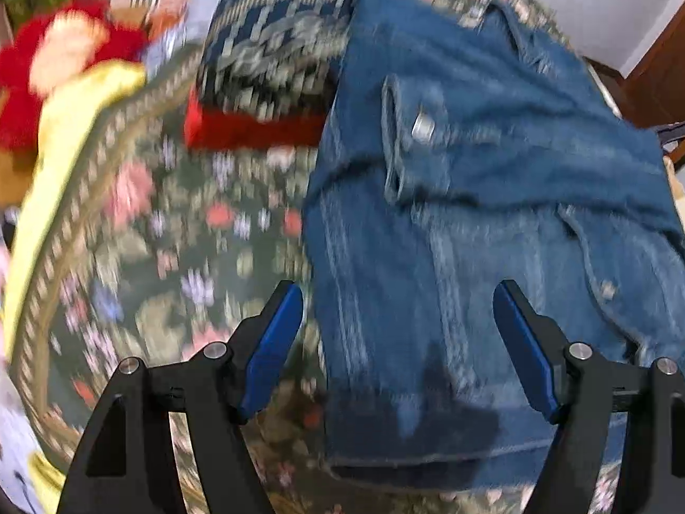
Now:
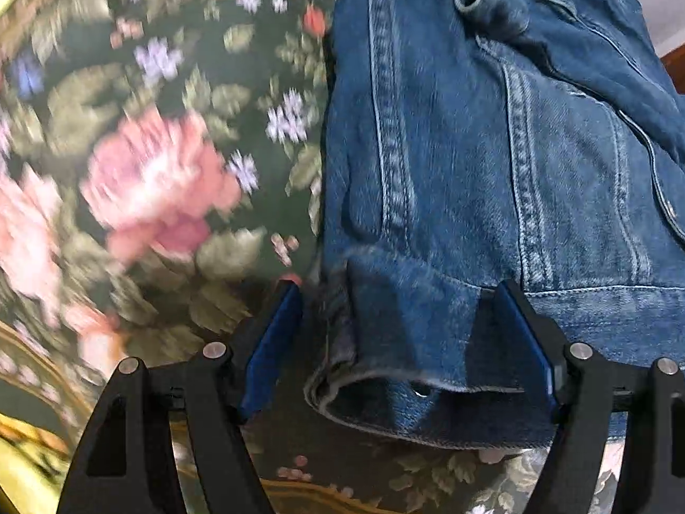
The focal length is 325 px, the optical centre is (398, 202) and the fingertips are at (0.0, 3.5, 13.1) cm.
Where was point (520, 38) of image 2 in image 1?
[446, 196]
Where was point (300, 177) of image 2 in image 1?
[309, 343]
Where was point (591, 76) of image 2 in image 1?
[521, 193]
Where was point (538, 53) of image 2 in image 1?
[465, 199]
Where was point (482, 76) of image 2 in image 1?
[414, 245]
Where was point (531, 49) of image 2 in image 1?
[459, 198]
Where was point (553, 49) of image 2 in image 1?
[480, 188]
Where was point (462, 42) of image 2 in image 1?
[397, 219]
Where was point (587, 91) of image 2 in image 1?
[517, 210]
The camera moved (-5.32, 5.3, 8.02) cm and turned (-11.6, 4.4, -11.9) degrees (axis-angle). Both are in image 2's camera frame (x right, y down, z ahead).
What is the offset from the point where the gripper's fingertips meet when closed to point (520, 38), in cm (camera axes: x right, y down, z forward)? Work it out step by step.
Match in image 1: (446, 196)
Lens distortion: too large to triangulate
Depth: about 17.7 cm
Right of the camera: about 7.7 cm
Down from the camera: about -10.4 cm
From the fingertips = (right, down, depth) - fingertips = (7.7, -10.4, 17.7) - (0.0, 3.5, 13.1) = (7.7, -13.9, 4.6) cm
Would the fingertips close on that exact spot? no
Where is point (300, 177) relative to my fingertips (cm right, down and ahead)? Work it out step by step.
Match in image 1: (309, 343)
Lens distortion: too large to triangulate
Depth: about 13.8 cm
Right of the camera = (x - centre x) * depth / focal length = (300 - 398) * 13.8 / 325 = -4.2 cm
Down from the camera = (y - centre y) * depth / focal length = (177 - 202) * 13.8 / 325 = -1.1 cm
From the fingertips = (right, down, depth) - fingertips = (-4.2, -1.1, 13.8) - (0.0, 3.5, 13.1) = (-4.2, -4.6, 0.7) cm
Would the fingertips close on that exact spot? no
